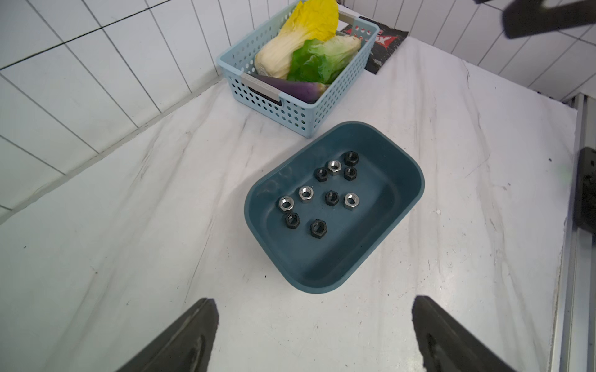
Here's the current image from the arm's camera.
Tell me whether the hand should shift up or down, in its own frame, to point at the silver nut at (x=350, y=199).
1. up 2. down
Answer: 2.
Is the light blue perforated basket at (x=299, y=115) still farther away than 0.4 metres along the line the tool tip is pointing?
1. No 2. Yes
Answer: 1.
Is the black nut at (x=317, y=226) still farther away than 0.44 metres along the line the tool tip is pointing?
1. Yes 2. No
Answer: 2.
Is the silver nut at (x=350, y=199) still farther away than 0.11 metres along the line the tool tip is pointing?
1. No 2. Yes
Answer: 2.
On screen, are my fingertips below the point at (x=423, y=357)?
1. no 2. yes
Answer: 1.
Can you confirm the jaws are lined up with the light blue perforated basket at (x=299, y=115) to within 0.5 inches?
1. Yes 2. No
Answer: 2.
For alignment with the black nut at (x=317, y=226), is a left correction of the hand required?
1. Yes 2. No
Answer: 2.
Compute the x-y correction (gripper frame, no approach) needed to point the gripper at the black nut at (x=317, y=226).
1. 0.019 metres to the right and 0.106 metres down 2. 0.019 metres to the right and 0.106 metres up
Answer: 1.
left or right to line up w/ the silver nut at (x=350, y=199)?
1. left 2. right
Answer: 2.
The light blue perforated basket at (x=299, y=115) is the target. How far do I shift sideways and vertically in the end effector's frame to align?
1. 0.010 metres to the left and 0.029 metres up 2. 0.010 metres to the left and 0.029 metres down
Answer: 1.
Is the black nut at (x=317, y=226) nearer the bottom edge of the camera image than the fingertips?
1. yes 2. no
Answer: 2.
